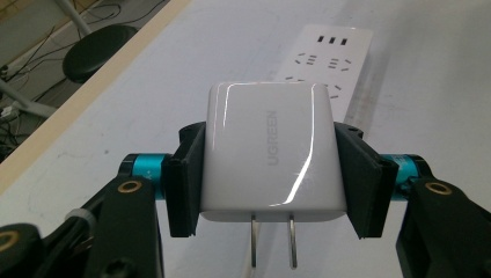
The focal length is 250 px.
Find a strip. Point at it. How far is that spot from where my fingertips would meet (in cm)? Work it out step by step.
Where the fingertips would meet: at (267, 155), depth ~ 11.4 cm
Strip: at (323, 57), depth ~ 29.4 cm
Ahead = object depth - fingertip depth = 29.4 - 11.4 = 18.0 cm
Right of the fingertips ~ 8.2 cm
Down from the fingertips ~ -10.3 cm
Straight-line distance = sqrt(ahead**2 + right**2 + down**2) = sqrt(18.0**2 + 8.2**2 + (-10.3)**2) = 22.3 cm
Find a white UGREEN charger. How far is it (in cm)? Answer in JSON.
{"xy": [269, 153], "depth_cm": 9.1}
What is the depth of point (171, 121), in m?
0.320
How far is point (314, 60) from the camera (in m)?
0.293
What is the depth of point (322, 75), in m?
0.276
